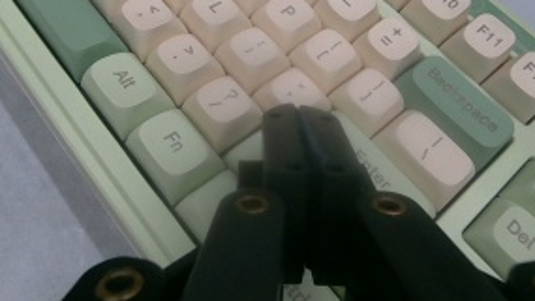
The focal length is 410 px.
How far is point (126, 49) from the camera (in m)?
0.123
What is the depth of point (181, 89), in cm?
11.5
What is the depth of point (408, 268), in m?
0.058
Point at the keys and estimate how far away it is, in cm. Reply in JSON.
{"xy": [417, 145], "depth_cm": 11.5}
